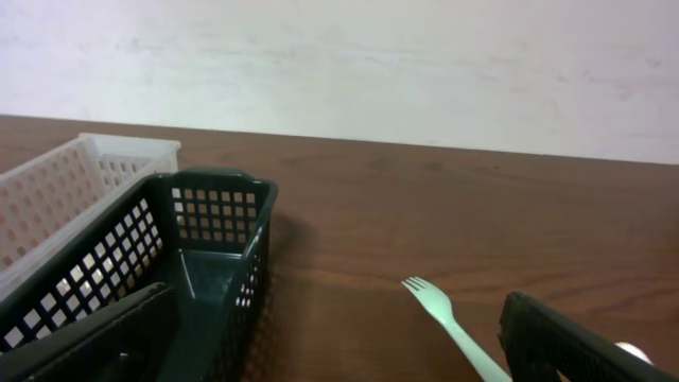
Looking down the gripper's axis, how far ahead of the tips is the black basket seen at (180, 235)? 8.8 in
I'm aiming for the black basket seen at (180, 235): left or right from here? Left
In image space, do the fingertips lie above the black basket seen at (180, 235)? No
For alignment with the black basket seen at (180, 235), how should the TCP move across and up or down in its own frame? Left 6.2 in; down 4.5 in
